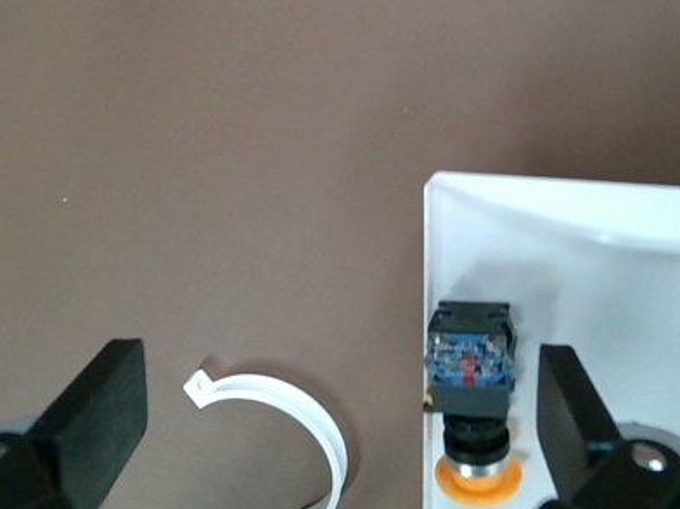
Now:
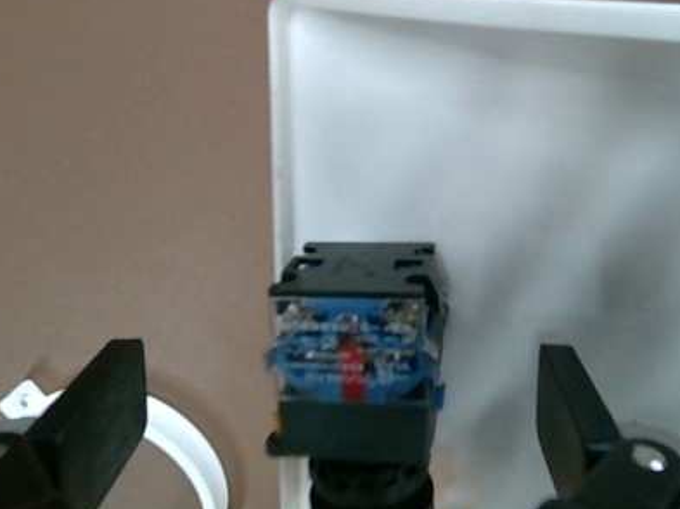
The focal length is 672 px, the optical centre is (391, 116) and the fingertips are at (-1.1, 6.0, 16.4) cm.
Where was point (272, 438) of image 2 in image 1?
[426, 404]
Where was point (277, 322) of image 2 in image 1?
[429, 345]
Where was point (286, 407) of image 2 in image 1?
[434, 388]
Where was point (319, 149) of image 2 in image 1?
[450, 254]
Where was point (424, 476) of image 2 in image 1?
[505, 427]
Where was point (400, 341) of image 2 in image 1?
[493, 356]
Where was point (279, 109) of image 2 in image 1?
[428, 234]
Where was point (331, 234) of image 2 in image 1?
[453, 297]
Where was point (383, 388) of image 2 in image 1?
[485, 379]
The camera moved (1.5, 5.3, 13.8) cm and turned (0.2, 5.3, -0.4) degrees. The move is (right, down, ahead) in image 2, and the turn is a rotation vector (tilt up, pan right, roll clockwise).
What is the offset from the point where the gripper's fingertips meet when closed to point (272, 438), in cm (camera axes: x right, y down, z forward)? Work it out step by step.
Match in image 1: (426, 404)
Lens distortion: small
Corrected for the turn = (426, 404) rotated by (-0.2, -5.3, 0.4) degrees = (362, 407)
Disparity in x = 362 - 272 = 90 px
Pixels from centre = 362 - 391 = -29 px
Depth = (focal length * move right - pixels from centre * move ahead) / disparity = (672 * 1.5 - (-29) * 13.8) / 90 = (1008 - (-400.2)) / 90 = 1408.2 / 90 = 15.6 cm
Right of the camera = (x - centre x) * depth / focal length = (272 - 391) * 15.6 / 672 = -2.8 cm
Down from the camera = (y - centre y) * depth / focal length = (438 - 116) * 15.6 / 672 = 7.5 cm
Offset = (right, down, depth) - fingertips = (-2.8, 7.5, 15.6) - (-1.1, 6.0, 16.4) = (-1.7, 1.5, -0.8) cm
Between the fingers? maybe
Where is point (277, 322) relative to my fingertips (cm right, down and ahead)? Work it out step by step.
Match in image 1: (429, 345)
Lens distortion: small
Corrected for the turn = (429, 345) rotated by (-0.2, -5.3, 0.4) degrees = (365, 347)
Disparity in x = 365 - 277 = 88 px
Pixels from centre = 365 - 391 = -26 px
Depth = (focal length * move right - pixels from centre * move ahead) / disparity = (672 * 1.5 - (-26) * 13.8) / 88 = (1008 - (-358.8)) / 88 = 1366.8 / 88 = 15.5 cm
Right of the camera = (x - centre x) * depth / focal length = (277 - 391) * 15.5 / 672 = -2.6 cm
Down from the camera = (y - centre y) * depth / focal length = (322 - 116) * 15.5 / 672 = 4.8 cm
Offset = (right, down, depth) - fingertips = (-2.6, 4.8, 15.5) - (-1.1, 6.0, 16.4) = (-1.5, -1.2, -0.9) cm
Between the fingers? maybe
